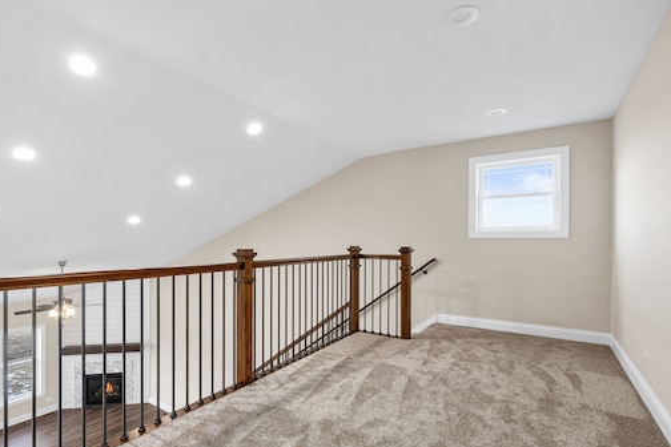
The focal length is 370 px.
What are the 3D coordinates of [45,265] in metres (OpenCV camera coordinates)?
(-4.10, 0.59, 4.94)

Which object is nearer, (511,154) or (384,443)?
(384,443)

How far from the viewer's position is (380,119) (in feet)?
13.4

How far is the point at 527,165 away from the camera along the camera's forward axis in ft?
15.4

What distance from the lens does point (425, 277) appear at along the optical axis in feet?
17.0

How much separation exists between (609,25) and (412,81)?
1.26m

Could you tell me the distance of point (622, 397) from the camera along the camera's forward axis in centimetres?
269

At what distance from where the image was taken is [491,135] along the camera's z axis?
15.5 ft

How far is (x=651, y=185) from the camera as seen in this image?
8.47 feet

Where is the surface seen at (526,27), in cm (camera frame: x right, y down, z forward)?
(117, -121, 244)

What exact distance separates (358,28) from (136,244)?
4752 millimetres

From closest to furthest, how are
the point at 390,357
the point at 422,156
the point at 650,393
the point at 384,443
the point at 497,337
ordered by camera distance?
the point at 384,443, the point at 650,393, the point at 390,357, the point at 497,337, the point at 422,156

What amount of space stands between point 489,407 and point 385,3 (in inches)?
101

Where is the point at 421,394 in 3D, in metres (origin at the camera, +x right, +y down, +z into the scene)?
(0.60, 1.22, 2.63)

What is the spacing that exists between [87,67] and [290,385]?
107 inches

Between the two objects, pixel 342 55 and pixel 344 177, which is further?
pixel 344 177

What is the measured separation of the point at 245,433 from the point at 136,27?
8.26 ft

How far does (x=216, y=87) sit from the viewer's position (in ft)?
10.4

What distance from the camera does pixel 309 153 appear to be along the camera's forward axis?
5094 mm

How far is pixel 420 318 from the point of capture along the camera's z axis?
204 inches

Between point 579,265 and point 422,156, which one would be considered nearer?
point 579,265

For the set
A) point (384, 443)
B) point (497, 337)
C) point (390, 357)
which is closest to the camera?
point (384, 443)

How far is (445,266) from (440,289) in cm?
31
